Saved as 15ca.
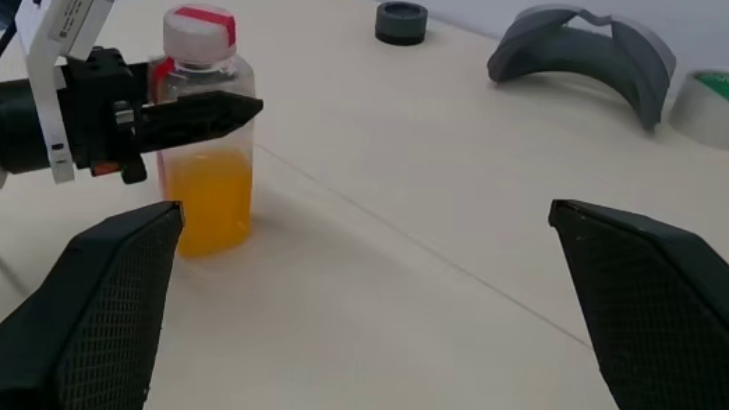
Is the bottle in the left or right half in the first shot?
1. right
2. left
2

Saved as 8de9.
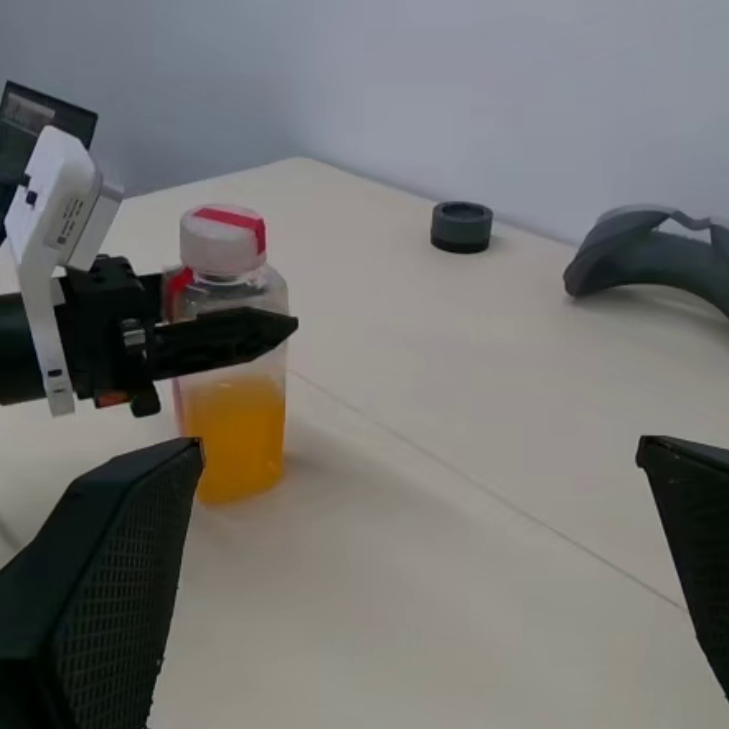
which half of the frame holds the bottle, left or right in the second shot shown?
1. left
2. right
1

